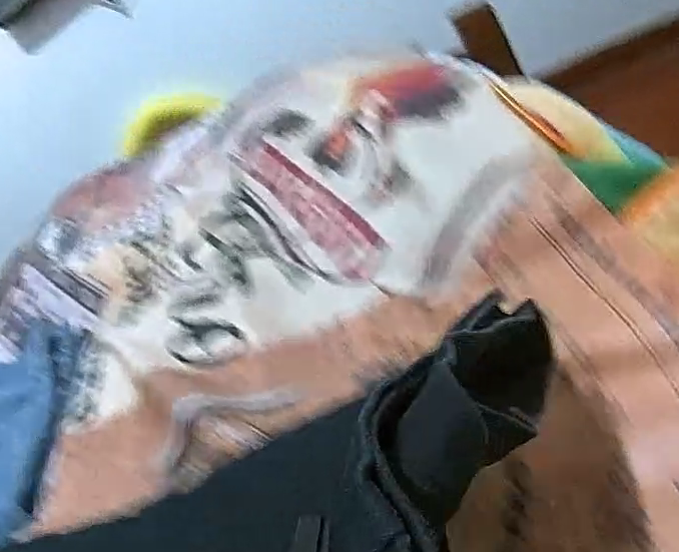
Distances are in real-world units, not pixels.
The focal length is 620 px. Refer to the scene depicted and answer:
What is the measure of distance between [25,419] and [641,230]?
0.580m

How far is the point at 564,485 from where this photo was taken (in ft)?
0.738

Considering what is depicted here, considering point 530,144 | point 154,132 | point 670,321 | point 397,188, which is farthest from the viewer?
point 154,132

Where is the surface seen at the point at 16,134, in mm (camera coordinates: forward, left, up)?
(1495, 868, 416)

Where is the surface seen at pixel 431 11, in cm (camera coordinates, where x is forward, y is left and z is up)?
(150.2, -22.8, 69.8)

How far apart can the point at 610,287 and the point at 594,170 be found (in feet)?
0.298

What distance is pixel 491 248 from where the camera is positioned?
34.9 cm

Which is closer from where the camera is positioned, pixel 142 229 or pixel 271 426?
pixel 271 426

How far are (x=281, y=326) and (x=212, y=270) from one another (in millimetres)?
110

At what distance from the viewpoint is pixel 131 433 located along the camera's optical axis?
0.396 m

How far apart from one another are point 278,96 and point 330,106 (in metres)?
0.126

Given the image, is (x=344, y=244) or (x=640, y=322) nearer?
(x=640, y=322)

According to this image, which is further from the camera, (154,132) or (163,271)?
(154,132)

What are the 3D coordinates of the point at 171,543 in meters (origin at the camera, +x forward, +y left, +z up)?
(0.254, 0.077, -0.118)

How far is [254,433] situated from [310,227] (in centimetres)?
22.1

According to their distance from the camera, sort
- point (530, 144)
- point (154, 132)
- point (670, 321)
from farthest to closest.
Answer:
1. point (154, 132)
2. point (530, 144)
3. point (670, 321)

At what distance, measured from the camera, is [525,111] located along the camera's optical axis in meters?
0.408

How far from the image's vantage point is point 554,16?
153.5cm

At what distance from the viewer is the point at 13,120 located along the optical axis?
1.477 m

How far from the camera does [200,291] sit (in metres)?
0.468

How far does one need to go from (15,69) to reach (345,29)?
2.808ft

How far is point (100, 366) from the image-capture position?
48.2 centimetres

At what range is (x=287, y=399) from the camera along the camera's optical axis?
0.343 metres
